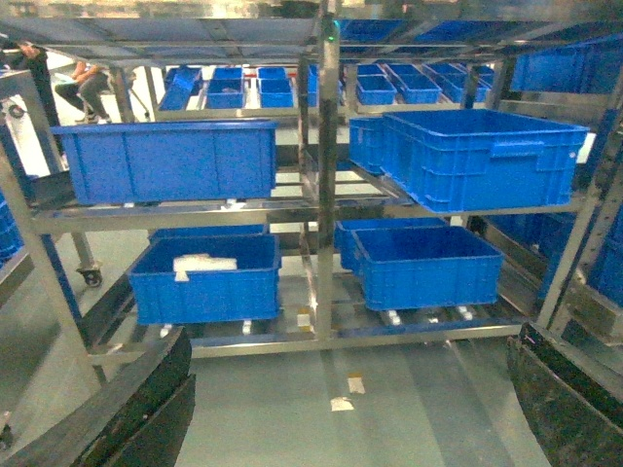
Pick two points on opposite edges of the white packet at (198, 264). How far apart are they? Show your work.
True span ≈ 15.6 cm
Endpoints: (173, 271), (228, 258)
Span in the image = √((228 - 173)² + (271 - 258)²) = 57 px
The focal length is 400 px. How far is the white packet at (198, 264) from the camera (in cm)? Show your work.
Depth = focal length · true span / span in the image = 400 · 15.6 / 57 = 109.5 cm
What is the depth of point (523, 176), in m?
0.811
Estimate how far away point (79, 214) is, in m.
0.869
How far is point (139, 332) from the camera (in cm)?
132.2
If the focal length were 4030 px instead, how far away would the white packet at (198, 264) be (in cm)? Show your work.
Depth = focal length · true span / span in the image = 4030 · 15.6 / 57 = 1102.9 cm
